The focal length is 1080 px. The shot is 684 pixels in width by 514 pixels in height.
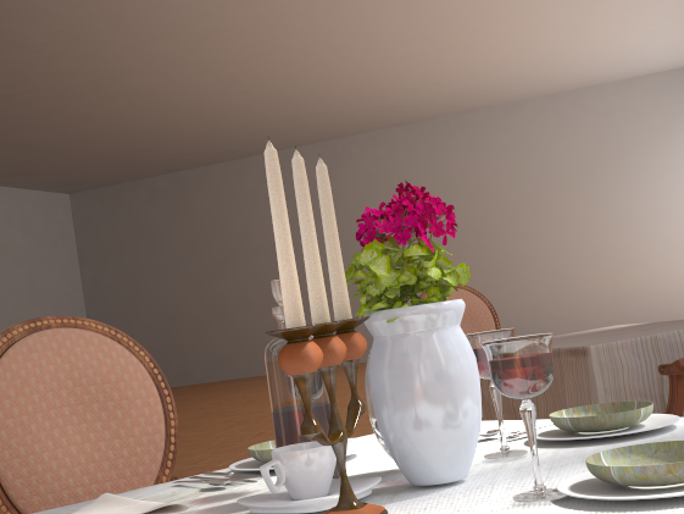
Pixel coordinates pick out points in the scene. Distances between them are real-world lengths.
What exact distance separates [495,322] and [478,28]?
9213mm

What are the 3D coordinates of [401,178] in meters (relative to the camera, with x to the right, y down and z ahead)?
(1.03, -1.36, 18.99)

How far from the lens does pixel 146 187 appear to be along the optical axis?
2048 centimetres

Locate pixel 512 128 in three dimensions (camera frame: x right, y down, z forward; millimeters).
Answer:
(2860, -2145, 18422)

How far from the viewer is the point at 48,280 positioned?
64.9 ft

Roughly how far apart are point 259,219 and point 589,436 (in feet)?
61.3

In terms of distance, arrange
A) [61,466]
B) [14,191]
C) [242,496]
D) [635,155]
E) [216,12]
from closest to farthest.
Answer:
[242,496] < [61,466] < [216,12] < [635,155] < [14,191]

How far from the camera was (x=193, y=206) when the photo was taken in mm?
20178

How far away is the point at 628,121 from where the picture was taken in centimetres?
1786

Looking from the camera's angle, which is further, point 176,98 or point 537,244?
point 537,244

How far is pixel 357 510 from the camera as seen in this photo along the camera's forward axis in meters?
0.88

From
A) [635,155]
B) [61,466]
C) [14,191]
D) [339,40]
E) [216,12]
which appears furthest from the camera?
[14,191]

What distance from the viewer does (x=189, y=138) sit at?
17.1m

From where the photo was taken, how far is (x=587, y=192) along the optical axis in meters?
18.0

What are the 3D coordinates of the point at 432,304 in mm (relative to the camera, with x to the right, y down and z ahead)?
(85, 45, 1031)

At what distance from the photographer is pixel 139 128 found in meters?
15.8

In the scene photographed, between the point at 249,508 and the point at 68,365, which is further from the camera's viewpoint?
the point at 68,365

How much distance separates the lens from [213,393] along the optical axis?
15977 millimetres

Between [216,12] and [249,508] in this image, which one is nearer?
[249,508]

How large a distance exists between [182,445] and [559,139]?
11.1 meters

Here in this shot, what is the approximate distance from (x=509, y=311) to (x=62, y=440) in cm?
1696

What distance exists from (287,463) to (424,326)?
0.18 meters

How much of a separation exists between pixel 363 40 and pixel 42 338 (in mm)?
11266
